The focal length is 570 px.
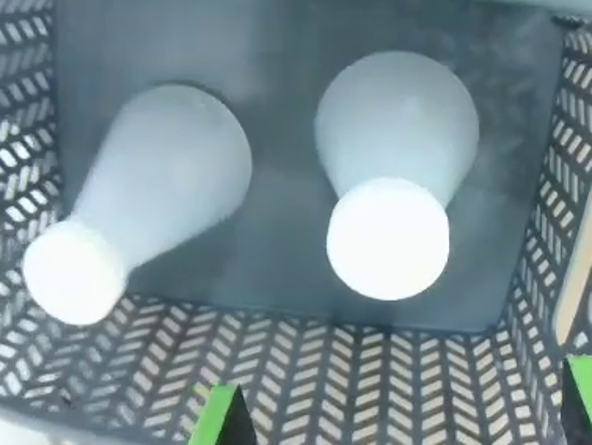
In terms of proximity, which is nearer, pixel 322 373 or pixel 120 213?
pixel 120 213

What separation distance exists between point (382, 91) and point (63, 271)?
0.16 metres

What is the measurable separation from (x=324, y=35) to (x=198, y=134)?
81 millimetres

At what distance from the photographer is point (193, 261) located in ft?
1.16

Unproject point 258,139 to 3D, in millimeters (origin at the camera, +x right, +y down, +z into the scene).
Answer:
(-21, -45, 310)

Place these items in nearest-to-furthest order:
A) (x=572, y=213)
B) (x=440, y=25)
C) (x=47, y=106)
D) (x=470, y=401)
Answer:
1. (x=572, y=213)
2. (x=440, y=25)
3. (x=470, y=401)
4. (x=47, y=106)

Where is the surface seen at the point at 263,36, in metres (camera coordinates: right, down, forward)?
(-0.018, -0.096, 0.287)

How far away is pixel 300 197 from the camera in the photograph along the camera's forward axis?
321mm

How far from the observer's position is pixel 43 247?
0.20m

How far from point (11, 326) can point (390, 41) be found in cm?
26.0

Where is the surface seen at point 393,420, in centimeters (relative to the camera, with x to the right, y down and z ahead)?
(4.9, 10.3, 28.3)

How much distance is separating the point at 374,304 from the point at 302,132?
4.58 inches

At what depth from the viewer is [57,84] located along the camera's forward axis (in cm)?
31.7

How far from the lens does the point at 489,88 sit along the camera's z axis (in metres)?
0.28

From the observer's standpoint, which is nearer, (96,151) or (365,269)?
(365,269)

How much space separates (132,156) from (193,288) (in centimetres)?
13.7

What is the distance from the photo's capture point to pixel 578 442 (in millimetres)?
107

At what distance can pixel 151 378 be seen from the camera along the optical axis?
30.3 centimetres

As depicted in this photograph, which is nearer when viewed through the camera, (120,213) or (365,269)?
(365,269)

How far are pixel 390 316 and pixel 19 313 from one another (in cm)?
22.5

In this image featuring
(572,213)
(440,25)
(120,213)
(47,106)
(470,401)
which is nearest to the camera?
(120,213)

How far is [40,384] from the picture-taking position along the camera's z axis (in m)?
0.28

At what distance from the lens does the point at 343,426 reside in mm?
279
